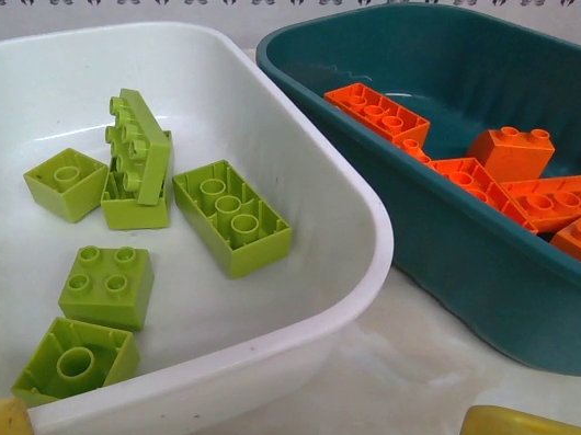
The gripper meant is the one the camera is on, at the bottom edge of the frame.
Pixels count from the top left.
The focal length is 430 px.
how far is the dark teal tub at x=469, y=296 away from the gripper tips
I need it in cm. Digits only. 11.7
